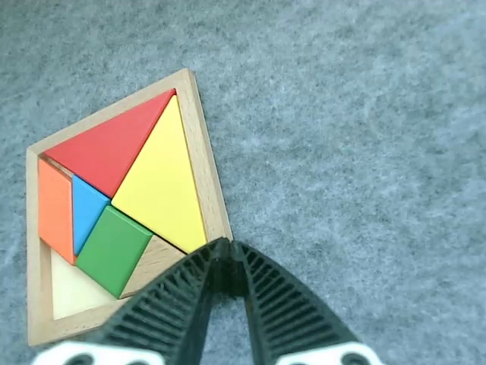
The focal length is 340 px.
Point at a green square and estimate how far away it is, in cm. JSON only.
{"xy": [115, 246], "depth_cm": 17.0}
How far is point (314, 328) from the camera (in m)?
0.084
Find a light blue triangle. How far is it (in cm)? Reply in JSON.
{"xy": [87, 209], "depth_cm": 18.3}
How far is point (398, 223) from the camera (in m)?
0.138
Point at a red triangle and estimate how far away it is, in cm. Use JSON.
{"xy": [115, 145], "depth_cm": 18.9}
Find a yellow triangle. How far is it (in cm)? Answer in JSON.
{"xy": [160, 191], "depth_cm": 17.0}
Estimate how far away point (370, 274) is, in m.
0.136
